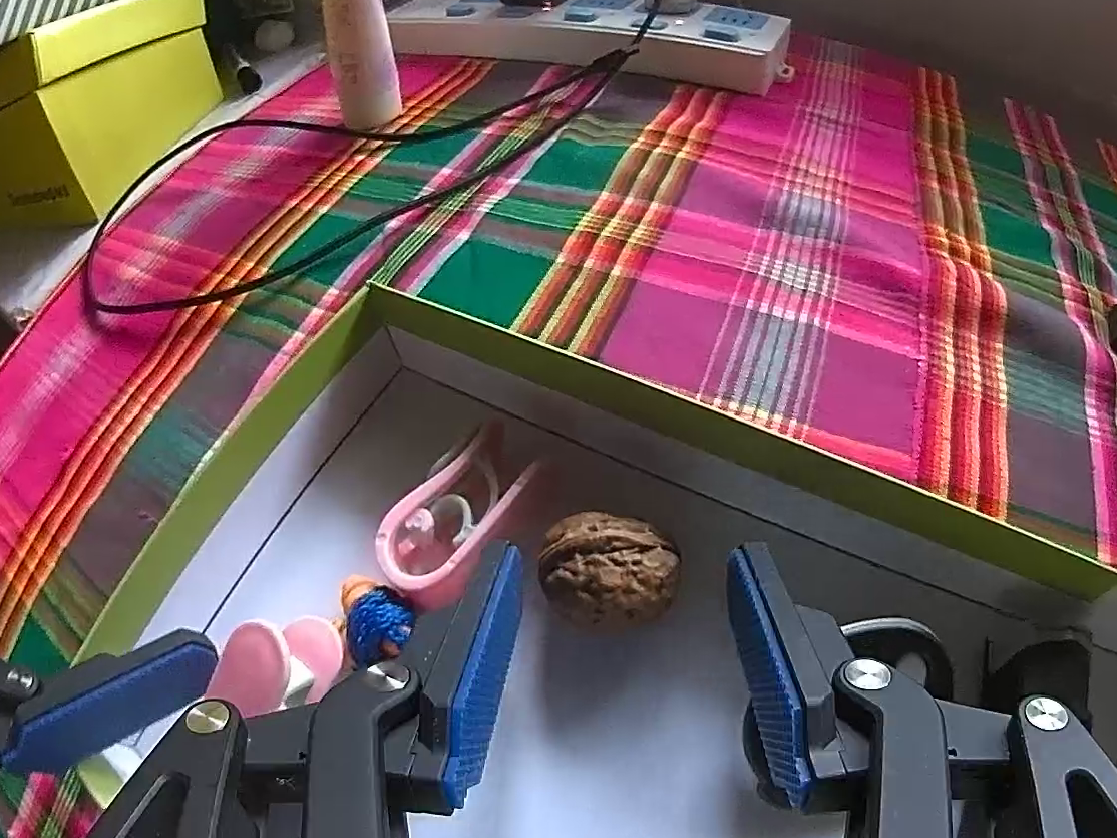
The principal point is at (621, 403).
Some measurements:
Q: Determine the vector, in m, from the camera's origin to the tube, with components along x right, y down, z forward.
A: -0.122, -0.182, 0.223
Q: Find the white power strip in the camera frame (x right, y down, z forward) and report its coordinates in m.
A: 0.058, -0.178, 0.272
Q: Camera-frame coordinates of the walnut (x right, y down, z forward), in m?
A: -0.002, 0.033, 0.118
